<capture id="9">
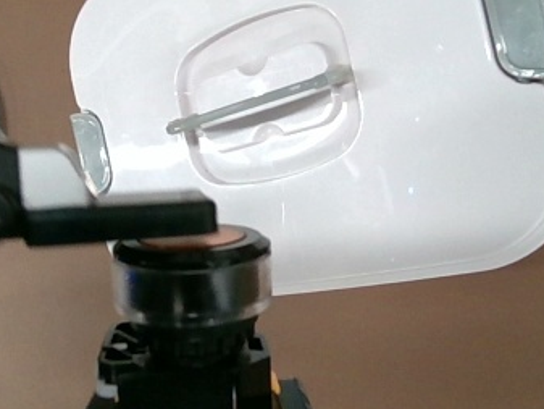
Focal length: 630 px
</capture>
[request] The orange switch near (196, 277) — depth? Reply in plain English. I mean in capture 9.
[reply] About 123 mm from the camera.
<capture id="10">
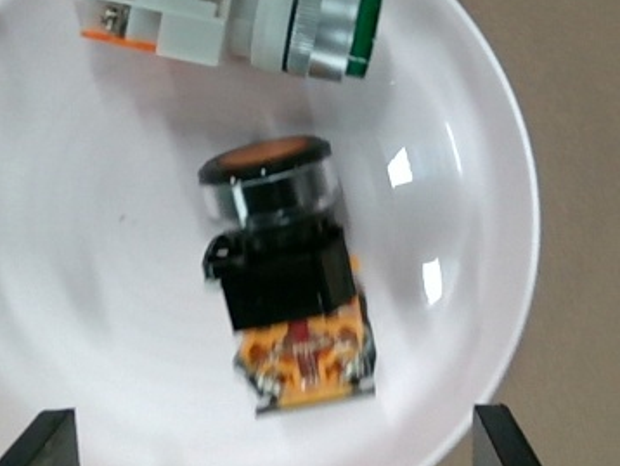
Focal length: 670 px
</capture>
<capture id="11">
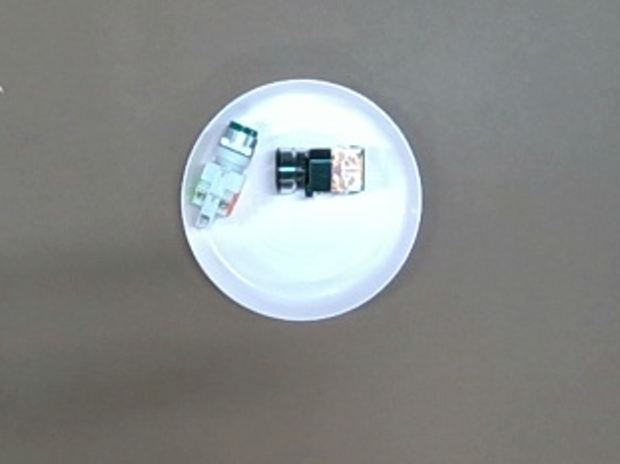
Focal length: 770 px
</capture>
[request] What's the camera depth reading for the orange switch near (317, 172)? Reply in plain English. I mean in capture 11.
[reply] That's 592 mm.
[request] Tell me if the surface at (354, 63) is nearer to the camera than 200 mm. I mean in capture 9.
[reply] nope
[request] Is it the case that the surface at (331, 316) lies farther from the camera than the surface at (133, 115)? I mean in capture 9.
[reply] yep
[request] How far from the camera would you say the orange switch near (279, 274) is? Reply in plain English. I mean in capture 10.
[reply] Close to 167 mm.
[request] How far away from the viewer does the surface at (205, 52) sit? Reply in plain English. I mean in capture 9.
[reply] That's 395 mm.
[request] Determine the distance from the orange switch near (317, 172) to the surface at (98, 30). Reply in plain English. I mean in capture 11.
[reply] Straight line: 201 mm.
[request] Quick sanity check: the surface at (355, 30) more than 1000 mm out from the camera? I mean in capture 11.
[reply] nope
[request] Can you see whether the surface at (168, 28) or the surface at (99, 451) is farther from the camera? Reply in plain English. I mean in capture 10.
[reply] Probably the surface at (99, 451).
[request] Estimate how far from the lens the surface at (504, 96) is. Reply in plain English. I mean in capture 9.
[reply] I'd estimate 305 mm.
